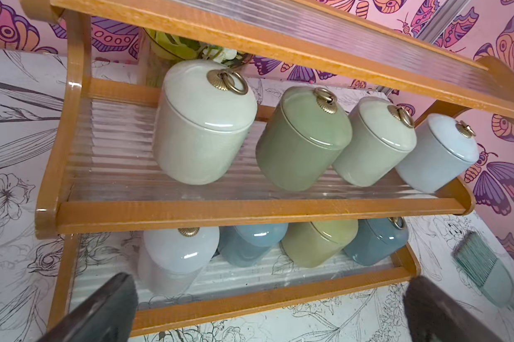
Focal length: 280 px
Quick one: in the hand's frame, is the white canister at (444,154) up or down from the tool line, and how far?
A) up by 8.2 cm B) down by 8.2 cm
B
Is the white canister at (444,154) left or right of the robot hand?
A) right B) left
A
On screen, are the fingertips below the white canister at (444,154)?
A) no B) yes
B
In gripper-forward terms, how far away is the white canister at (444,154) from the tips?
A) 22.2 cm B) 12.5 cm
A
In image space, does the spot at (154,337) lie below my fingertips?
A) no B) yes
B
